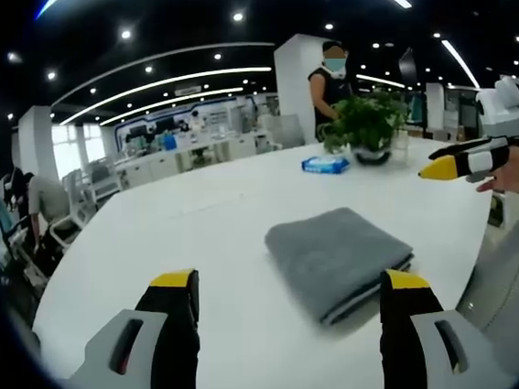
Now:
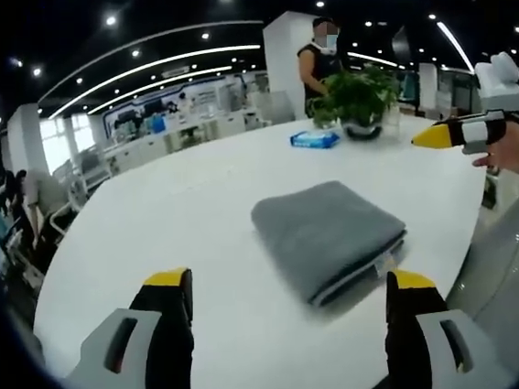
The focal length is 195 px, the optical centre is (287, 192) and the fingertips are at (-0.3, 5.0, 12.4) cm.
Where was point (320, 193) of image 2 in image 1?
[331, 219]
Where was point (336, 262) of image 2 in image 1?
[346, 284]
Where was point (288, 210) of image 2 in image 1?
[301, 236]
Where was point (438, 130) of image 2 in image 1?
[445, 162]
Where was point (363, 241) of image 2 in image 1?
[372, 264]
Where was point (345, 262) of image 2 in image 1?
[355, 284]
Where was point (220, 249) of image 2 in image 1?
[232, 270]
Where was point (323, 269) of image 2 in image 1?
[334, 291]
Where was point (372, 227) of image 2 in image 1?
[380, 251]
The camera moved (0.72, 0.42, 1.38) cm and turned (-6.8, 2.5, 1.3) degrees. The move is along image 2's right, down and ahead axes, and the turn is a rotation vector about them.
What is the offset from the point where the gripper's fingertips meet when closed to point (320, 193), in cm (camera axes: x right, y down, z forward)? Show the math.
Same point in image 1: (331, 219)
Lens distortion: small
With the camera's turn undone = (331, 219) rotated by (6.8, -2.5, -1.3) degrees = (322, 195)
Shift in x = 322 - 320 = 2 px, too small to triangulate
Depth by eye ≈ 31.8 cm
Right of the camera ≈ 5.5 cm
Down from the camera ≈ 0.3 cm
Offset = (right, down, depth) - fingertips = (5.5, 0.3, 31.8) - (-0.3, 5.0, 12.4) = (5.8, -4.7, 19.4) cm
Would closing now pinch that exact spot? no
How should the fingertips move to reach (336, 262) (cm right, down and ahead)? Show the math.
Same point in image 1: (346, 284)
Lens distortion: too large to triangulate
Depth by eye ≈ 19.2 cm
Right of the camera ≈ 5.2 cm
Down from the camera ≈ 7.4 cm
Offset = (right, down, depth) - fingertips = (5.2, 7.4, 19.2) - (-0.3, 5.0, 12.4) = (5.5, 2.4, 6.8) cm
Would closing now pinch that exact spot? no
